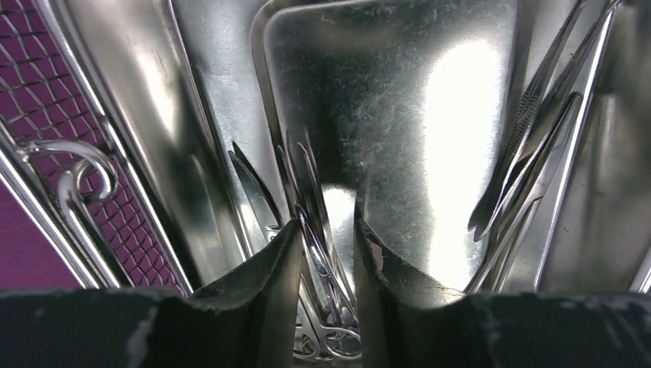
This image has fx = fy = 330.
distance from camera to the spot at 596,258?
137 mm

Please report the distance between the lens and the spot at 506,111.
125 mm

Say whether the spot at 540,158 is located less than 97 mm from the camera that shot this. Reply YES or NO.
NO

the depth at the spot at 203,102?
127 mm

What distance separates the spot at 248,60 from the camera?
119 mm

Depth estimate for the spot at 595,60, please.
113 mm

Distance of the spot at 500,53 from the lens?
115 mm

